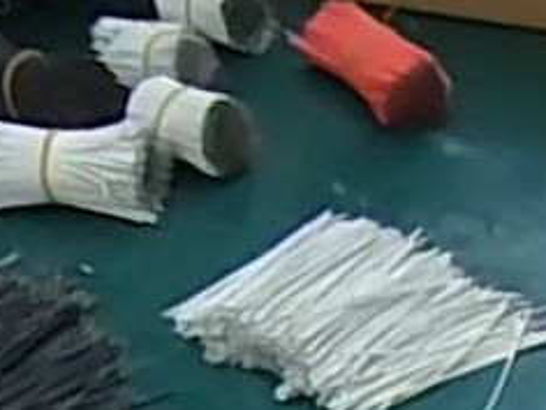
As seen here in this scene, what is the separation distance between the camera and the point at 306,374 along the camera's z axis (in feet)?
1.50

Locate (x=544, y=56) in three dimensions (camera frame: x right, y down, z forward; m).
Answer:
(0.135, -0.074, 0.670)

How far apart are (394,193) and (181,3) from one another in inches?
7.00

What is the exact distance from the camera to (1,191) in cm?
55.6

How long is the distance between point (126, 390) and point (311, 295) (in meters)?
0.07

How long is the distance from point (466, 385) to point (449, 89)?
0.637 ft

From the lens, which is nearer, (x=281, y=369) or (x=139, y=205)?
(x=281, y=369)

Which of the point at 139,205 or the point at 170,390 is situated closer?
the point at 170,390

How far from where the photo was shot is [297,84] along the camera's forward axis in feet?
2.13

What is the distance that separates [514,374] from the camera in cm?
46.7

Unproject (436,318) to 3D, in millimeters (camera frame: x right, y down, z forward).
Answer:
(58, 40, 481)

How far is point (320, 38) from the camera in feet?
2.15

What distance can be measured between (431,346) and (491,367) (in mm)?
22

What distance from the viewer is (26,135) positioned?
0.56 metres

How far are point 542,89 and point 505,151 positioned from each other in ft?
0.21

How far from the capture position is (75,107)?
1.980 feet

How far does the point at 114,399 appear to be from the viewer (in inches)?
18.24

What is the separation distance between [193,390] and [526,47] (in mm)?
302

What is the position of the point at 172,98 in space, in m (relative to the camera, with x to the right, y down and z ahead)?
(-0.042, -0.045, 0.584)

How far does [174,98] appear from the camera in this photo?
0.58 m
